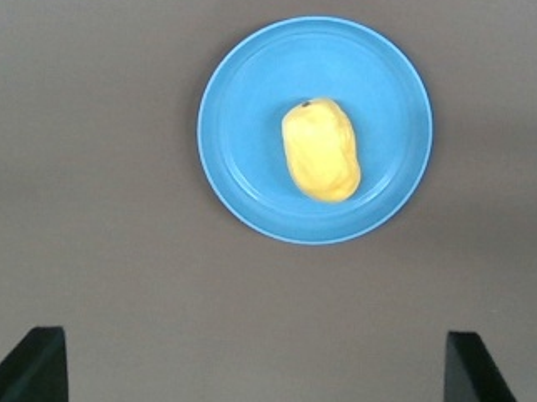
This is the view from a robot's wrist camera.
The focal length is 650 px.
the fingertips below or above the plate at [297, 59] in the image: below
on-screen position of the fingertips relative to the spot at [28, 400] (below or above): above
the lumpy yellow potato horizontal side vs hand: right
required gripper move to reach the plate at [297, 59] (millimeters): right: 9, up: 59 and forward: 391
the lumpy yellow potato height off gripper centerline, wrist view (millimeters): up: 6
